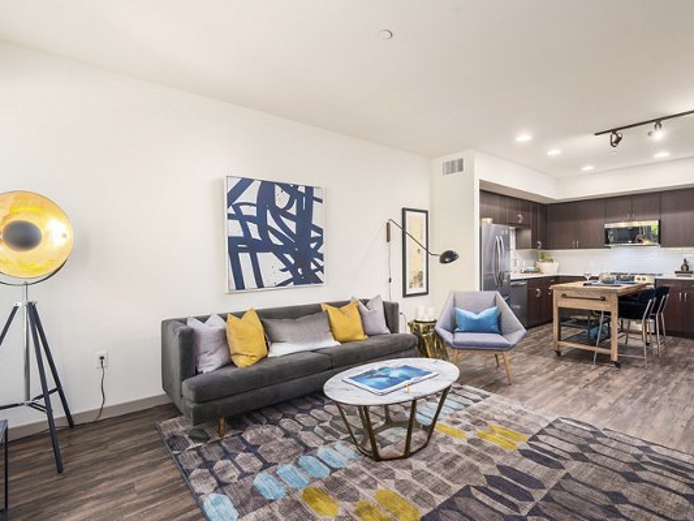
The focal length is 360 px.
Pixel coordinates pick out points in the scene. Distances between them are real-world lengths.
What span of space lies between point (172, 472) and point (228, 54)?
9.52ft

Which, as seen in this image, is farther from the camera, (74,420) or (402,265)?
(402,265)

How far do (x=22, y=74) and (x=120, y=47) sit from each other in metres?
0.73

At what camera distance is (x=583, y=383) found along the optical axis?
11.7ft

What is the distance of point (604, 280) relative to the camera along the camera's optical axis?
4982mm

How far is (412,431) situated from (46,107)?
355 cm

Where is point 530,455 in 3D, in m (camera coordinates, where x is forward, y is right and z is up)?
(2.28, 1.19, -1.26)

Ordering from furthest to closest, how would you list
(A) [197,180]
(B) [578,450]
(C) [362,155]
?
1. (C) [362,155]
2. (A) [197,180]
3. (B) [578,450]

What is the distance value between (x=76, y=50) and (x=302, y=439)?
3.31 meters

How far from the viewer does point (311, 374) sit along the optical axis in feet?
10.2

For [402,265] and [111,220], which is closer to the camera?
[111,220]

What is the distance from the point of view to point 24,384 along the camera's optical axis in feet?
8.83

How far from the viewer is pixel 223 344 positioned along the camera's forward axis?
304 cm

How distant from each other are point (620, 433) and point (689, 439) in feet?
1.45

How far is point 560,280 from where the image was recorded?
22.6 feet

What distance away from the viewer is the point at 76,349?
115 inches

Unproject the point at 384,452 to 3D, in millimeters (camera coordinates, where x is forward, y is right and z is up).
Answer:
(2356, 251, -1257)

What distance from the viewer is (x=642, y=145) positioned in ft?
15.5

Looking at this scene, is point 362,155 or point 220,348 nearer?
point 220,348

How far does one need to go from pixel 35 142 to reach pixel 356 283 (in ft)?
10.7

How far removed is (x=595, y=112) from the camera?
371cm

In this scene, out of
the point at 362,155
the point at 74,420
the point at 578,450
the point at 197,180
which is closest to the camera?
the point at 578,450

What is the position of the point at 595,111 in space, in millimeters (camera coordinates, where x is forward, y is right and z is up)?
(3679, 2615, 1564)
